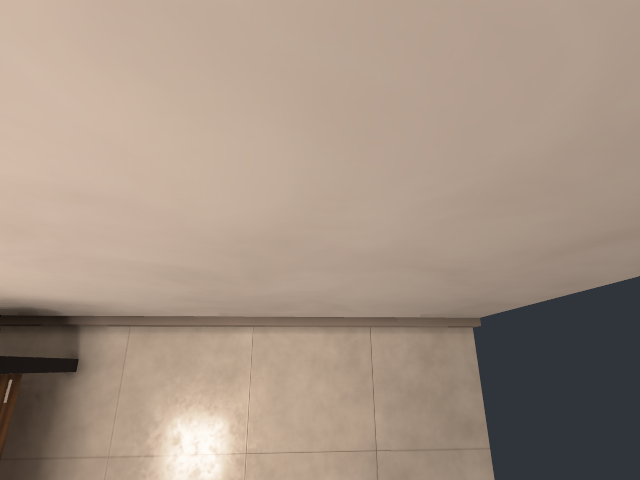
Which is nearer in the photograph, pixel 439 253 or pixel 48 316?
pixel 439 253

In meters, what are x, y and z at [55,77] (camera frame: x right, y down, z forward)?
(-0.222, -0.137, 0.301)

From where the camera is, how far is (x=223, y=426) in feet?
5.415

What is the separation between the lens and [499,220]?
60.1cm

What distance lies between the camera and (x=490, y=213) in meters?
0.573

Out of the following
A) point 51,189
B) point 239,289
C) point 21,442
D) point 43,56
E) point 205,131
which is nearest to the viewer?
point 43,56

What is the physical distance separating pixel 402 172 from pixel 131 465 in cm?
181.5

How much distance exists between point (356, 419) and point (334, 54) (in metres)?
1.746

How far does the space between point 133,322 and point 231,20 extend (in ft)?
5.707

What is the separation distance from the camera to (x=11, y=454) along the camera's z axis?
5.099ft

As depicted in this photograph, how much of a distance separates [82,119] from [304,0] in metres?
0.254

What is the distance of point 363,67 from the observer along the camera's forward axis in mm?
292

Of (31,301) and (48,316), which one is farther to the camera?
(48,316)

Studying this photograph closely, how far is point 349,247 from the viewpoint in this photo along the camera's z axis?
0.734 m

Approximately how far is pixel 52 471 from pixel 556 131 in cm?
214.0

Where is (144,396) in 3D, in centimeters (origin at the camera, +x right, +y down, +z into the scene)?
(-81.9, 73.0, 166.7)

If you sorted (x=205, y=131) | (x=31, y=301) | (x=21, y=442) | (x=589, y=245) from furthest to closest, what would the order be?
(x=21, y=442), (x=31, y=301), (x=589, y=245), (x=205, y=131)

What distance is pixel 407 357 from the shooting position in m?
1.815

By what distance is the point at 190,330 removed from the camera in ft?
5.840

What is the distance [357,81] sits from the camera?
1.005ft

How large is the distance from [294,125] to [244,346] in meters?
1.591

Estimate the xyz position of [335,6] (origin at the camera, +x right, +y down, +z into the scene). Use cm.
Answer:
(1.1, -15.8, 24.2)

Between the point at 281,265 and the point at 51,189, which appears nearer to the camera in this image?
the point at 51,189
